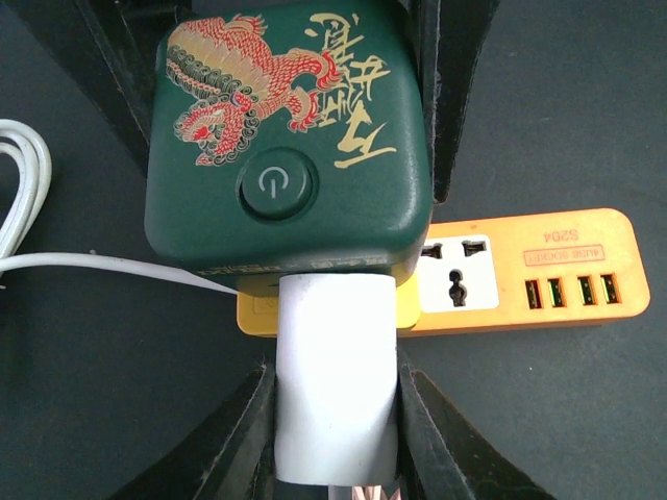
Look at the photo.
Q: Check whether the distance from the camera to the spot at <269, 206> is below 3 centimetres. Answer yes or no.
A: no
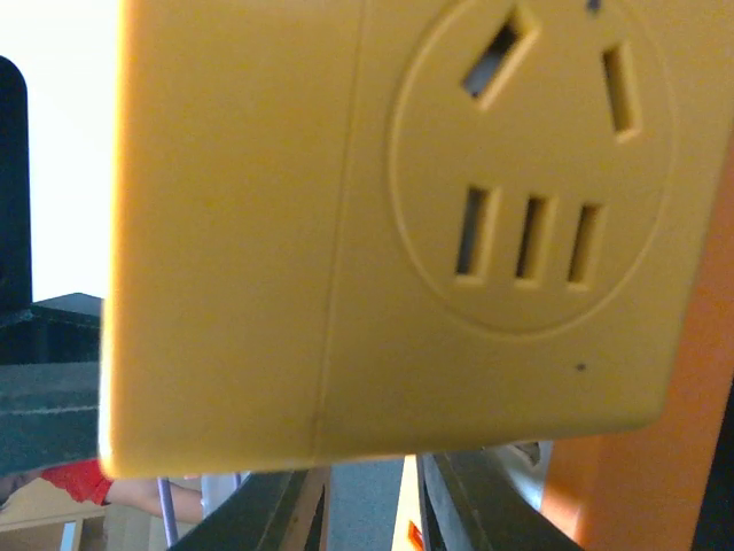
Q: Check whether the distance from the camera to the spot at <365, 187> is below 2 centimetres. Answer yes or no.
A: no
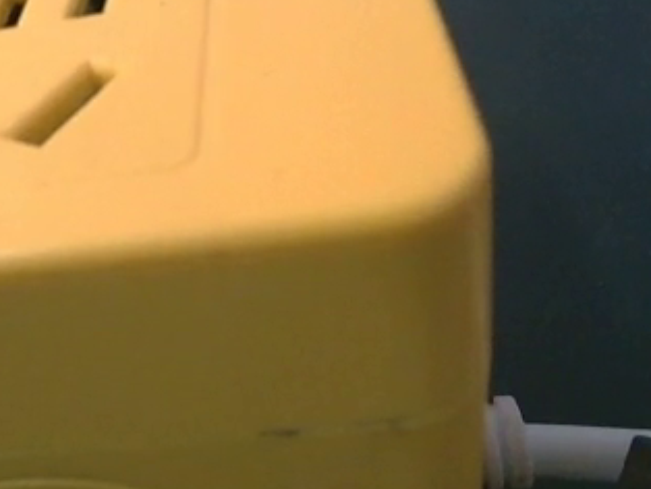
Q: Check whether the distance from the camera to the spot at <627, 183> is below 30 centimetres. Answer yes or no.
A: yes
